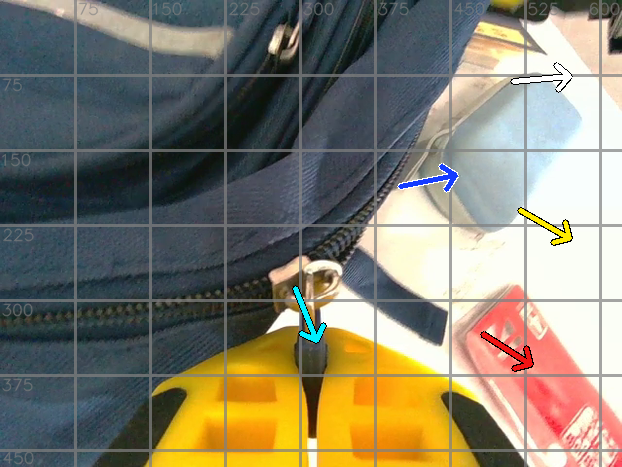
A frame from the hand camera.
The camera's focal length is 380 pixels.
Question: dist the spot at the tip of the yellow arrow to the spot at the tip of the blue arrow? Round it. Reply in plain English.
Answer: I get 6 inches.

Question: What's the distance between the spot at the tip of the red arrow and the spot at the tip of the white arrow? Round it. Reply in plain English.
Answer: Straight line: 14 inches.

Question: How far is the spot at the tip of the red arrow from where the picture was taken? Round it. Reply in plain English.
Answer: Around 10 inches.

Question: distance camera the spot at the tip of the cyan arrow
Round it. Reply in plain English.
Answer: 3 inches, roughly.

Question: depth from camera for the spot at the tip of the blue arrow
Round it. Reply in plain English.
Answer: The spot at the tip of the blue arrow sits about 10 inches away.

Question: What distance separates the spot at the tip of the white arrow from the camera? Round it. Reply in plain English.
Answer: Roughly 17 inches from the viewpoint.

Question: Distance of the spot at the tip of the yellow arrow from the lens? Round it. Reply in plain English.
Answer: It's 13 inches away.

